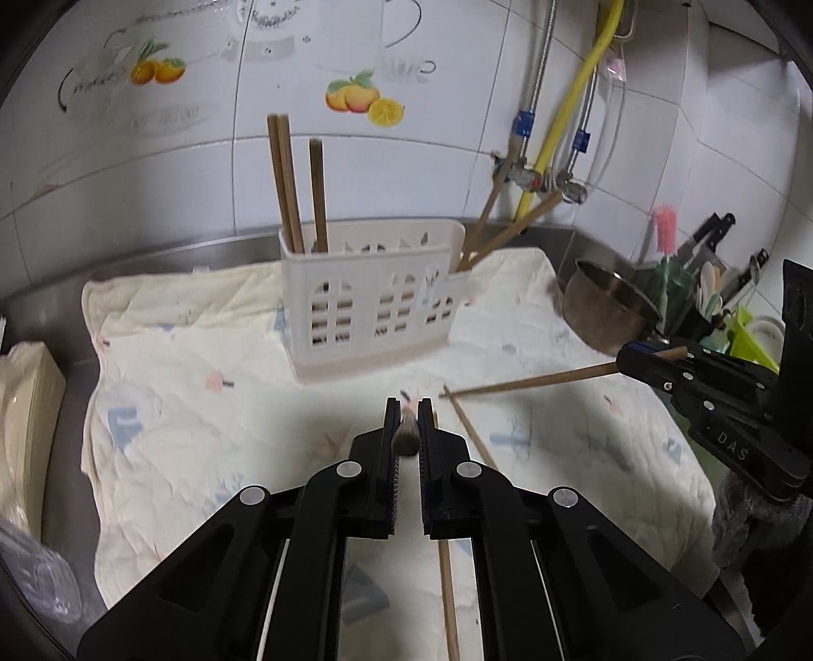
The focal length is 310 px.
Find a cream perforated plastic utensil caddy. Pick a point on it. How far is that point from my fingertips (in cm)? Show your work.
Where the fingertips would meet: at (408, 410), depth ≈ 13.1 cm
Cream perforated plastic utensil caddy: at (379, 299), depth ≈ 28.1 cm
Forward = object depth − fingertip depth = 28.1 − 13.1 = 15.0 cm
Right of the fingertips ≈ -2.6 cm
Down from the fingertips ≈ -6.1 cm
Straight-line distance = √(forward² + right² + down²) = √(15.0² + (-2.6)² + (-6.1)²) = 16.4 cm
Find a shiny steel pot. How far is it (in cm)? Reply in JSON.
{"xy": [608, 313], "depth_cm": 39.8}
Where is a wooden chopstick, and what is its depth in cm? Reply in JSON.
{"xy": [673, 354], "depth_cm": 13.9}
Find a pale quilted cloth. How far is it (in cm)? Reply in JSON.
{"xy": [198, 409], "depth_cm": 24.7}
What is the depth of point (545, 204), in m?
0.26
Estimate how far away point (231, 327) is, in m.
0.33
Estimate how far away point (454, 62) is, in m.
0.29
